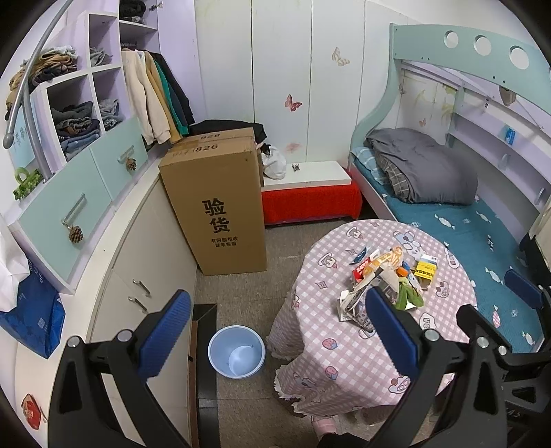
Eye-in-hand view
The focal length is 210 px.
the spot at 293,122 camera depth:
1426 millimeters
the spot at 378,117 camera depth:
1386 millimeters
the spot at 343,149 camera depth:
1614 millimeters
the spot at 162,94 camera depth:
780 millimeters
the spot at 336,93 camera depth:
1278 millimeters
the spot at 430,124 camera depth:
1420 millimeters
